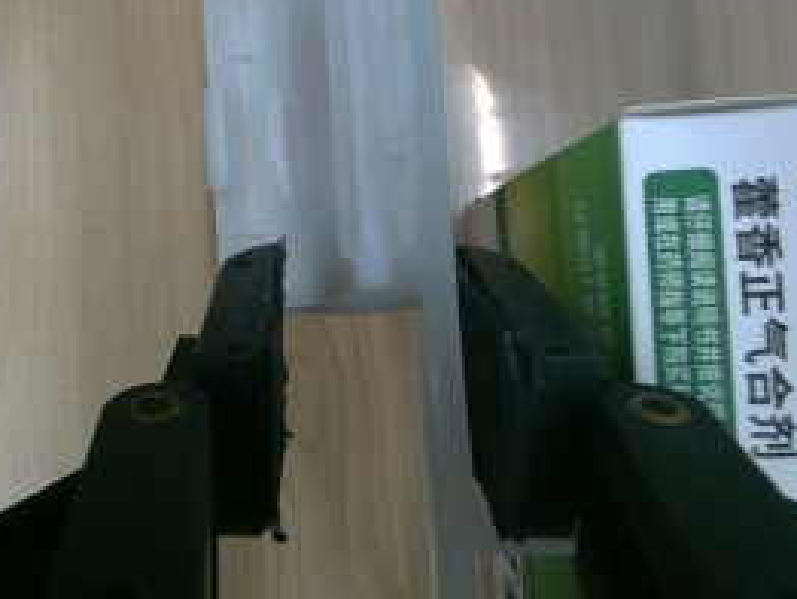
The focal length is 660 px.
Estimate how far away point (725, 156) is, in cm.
7.9
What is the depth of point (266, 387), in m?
0.076
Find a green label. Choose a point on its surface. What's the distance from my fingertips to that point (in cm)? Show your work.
Where the fingertips would meet: at (364, 296), depth ≈ 11.2 cm
Green label: at (682, 196), depth ≈ 8.0 cm
Ahead = object depth - fingertip depth = 8.0 - 11.2 = -3.2 cm
Right of the fingertips ≈ 3.6 cm
Down from the fingertips ≈ -1.4 cm
Total distance = sqrt(ahead^2 + right^2 + down^2) = sqrt((-3.2)^2 + 3.6^2 + (-1.4)^2) = 5.0 cm
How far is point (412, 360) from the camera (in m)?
0.173
